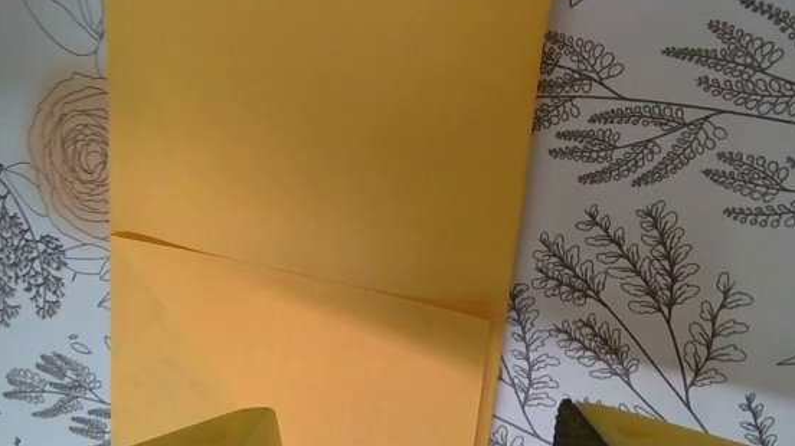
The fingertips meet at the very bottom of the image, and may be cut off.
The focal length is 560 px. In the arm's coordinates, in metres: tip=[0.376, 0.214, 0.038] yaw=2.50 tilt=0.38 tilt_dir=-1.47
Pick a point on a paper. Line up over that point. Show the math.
Paper: pixel (370, 376)
Where the gripper would land: (451, 367)
Error right in the image ≈ -0.018 m
Error up in the image ≈ -0.004 m
Image right, in the arm's axes = (cos(yaw), sin(yaw)) = (cos(2.50), sin(2.50)) = (-0.801, 0.598)
Image up, in the arm's axes = (-sin(yaw), cos(yaw)) = (-0.598, -0.801)
Move = error right * image right + error up * image up = -0.018 * (-0.801, 0.598) + (-0.004) * (-0.598, -0.801) = (0.017, -0.008) m
Goal = tip + move = (0.376, 0.214) + (0.017, -0.008) = (0.393, 0.206) m
Length of the move = sqrt(0.017^2 + (-0.008)^2) = 0.019 m
Lined up before moving (within 0.02 m)? 0.019 < 0.02, so yes
